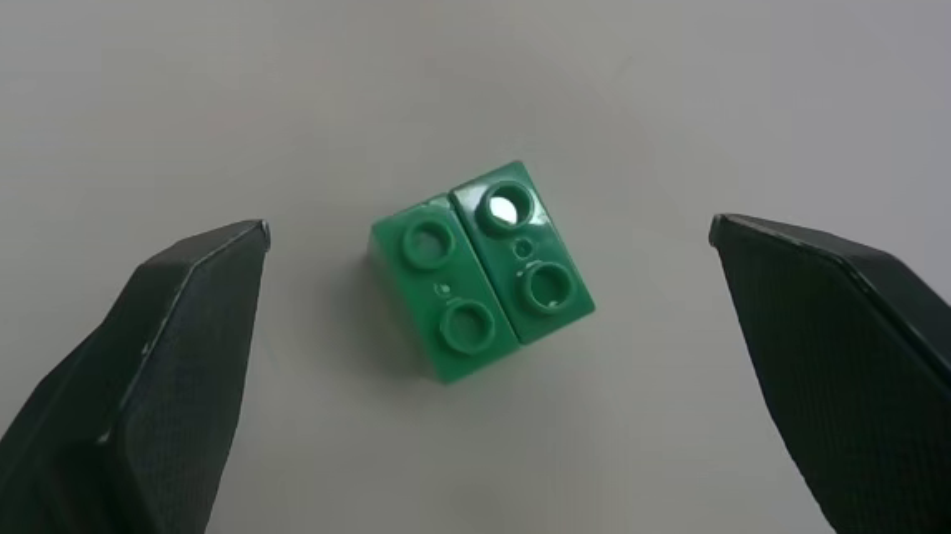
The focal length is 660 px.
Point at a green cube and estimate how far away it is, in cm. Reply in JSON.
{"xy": [540, 287], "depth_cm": 13.3}
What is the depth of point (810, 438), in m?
0.08
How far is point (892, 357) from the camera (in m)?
0.06
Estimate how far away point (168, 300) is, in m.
0.07
